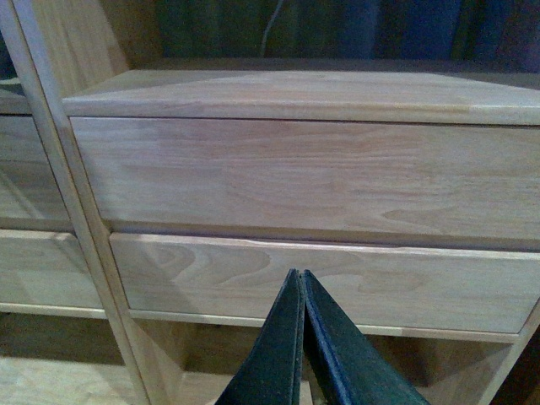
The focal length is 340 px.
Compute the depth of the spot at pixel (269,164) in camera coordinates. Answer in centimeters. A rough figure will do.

35 centimeters

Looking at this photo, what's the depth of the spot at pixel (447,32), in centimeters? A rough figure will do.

61 centimeters

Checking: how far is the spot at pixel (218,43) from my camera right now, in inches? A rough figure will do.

26 inches

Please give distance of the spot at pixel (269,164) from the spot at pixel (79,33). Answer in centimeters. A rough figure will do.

25 centimeters

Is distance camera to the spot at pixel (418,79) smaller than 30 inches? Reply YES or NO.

YES

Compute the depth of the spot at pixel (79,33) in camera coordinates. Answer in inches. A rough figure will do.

14 inches

